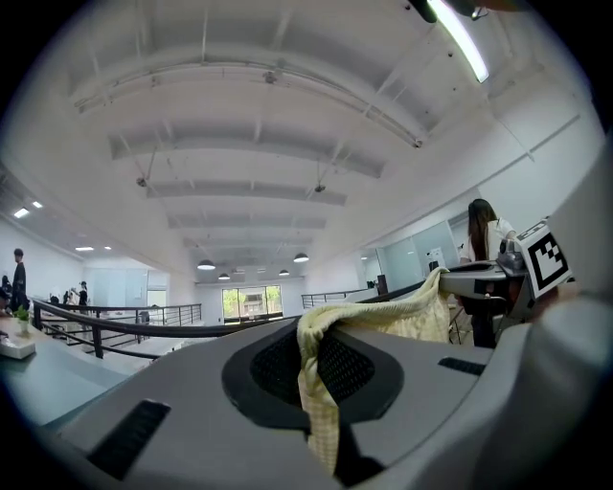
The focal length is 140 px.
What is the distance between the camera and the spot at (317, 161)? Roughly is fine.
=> Somewhere near 271 centimeters.
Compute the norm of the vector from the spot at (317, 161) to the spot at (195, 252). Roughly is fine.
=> My estimate is 626 centimeters.
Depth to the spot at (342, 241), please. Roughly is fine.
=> Roughly 496 centimeters from the viewpoint.
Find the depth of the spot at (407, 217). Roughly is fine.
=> Somewhere near 272 centimeters.
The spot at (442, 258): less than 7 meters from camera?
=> yes
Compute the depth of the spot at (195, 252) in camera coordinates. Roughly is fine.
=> Estimated at 556 centimeters.
